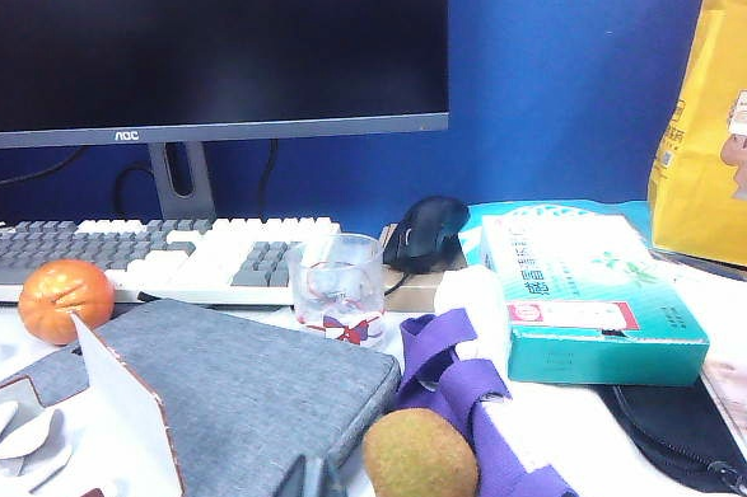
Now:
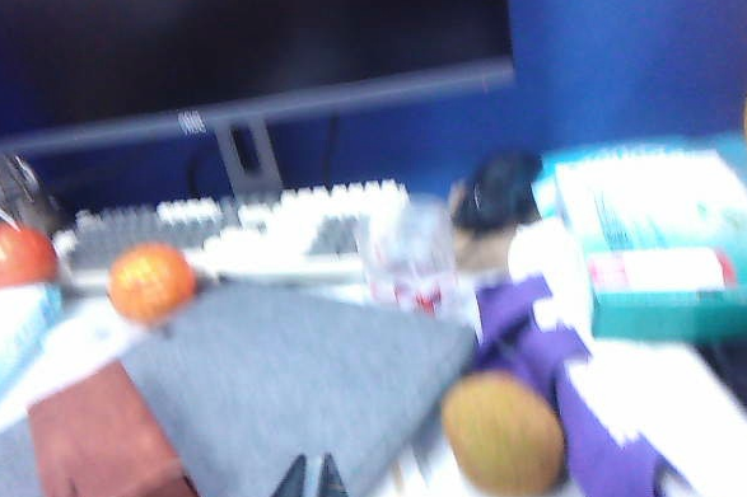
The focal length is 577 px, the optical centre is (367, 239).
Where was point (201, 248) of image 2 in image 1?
[123, 267]
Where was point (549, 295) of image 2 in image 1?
[472, 336]
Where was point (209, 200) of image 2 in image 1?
[136, 221]
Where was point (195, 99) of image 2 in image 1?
[131, 119]
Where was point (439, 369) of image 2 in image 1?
[363, 401]
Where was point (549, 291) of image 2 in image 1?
[472, 330]
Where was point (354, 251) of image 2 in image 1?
[284, 279]
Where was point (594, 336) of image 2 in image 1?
[511, 375]
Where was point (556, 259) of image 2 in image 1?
[479, 300]
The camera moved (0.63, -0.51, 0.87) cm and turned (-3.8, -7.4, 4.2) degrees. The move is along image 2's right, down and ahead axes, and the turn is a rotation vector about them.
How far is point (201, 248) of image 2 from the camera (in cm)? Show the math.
In image 1: (123, 267)
Lens distortion: small
With the camera's turn undone = (123, 267) rotated by (3.8, 7.4, -4.2) degrees = (208, 243)
Disparity in x = 208 - 201 = 7 px, too small to triangulate
Depth ≈ 61.2 cm
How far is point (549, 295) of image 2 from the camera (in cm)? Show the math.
In image 1: (472, 336)
Lens distortion: small
With the camera's turn undone = (472, 336) rotated by (3.8, 7.4, -4.2) degrees = (556, 289)
Disparity in x = 556 - 549 = 7 px, too small to triangulate
Depth ≈ 36.3 cm
